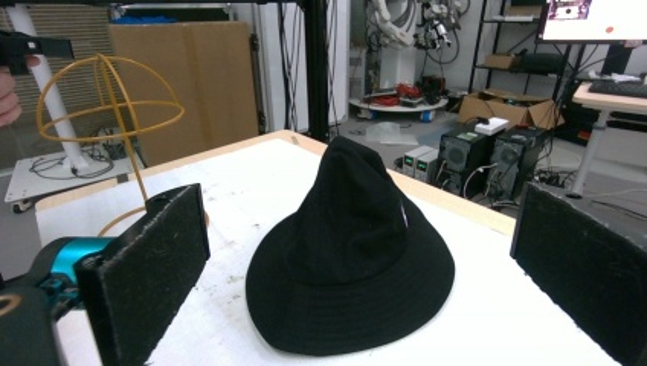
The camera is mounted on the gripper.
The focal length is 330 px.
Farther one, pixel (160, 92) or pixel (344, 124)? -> Looks like pixel (344, 124).
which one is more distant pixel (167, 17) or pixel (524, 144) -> Pixel (167, 17), I'd say.
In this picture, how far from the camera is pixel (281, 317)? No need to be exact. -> Pixel (281, 317) sits about 0.3 meters away.
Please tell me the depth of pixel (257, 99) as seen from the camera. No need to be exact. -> About 2.3 meters from the camera.
